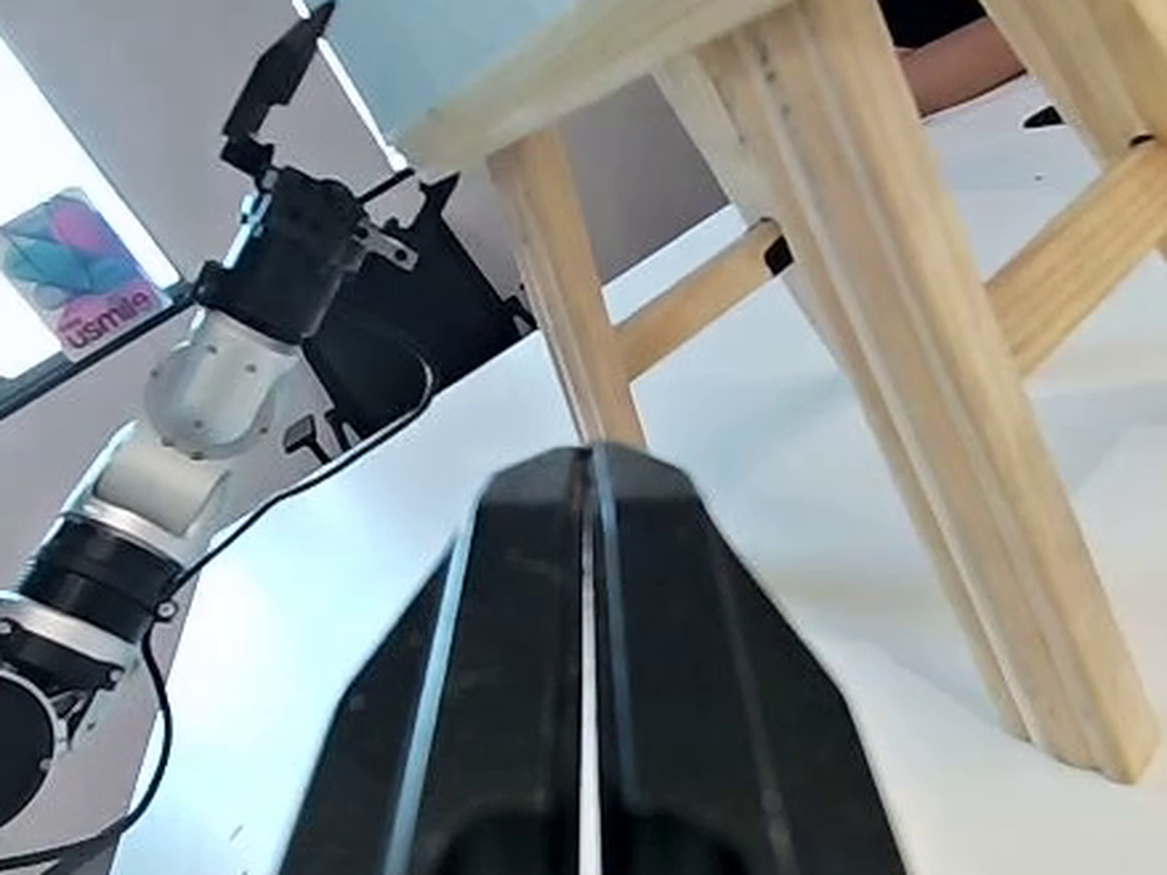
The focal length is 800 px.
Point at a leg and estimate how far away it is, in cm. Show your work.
Location: (532, 171)
Edge pixels: (534, 305), (598, 286)
Size in the image = √((598 − 534)² + (305 − 286)²) = 67 px
True size ≈ 2.4 cm
Distance from the camera = focal length × true size / size in the image = 800 × 2.4 / 67 = 28.7 cm
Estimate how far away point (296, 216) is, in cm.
38.1
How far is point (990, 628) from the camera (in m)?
0.21
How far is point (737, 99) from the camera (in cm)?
17.2
